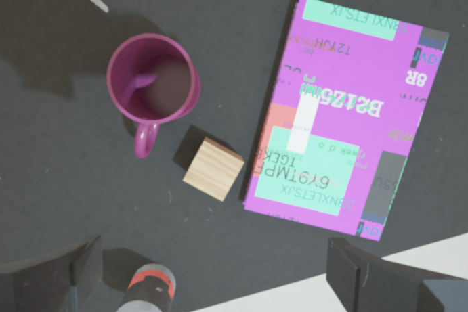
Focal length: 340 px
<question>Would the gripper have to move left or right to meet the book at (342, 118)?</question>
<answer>Right</answer>
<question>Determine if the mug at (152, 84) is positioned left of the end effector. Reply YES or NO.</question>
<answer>YES</answer>
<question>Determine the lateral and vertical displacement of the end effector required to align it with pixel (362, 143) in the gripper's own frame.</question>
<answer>Right by 0.154 m, up by 0.030 m</answer>
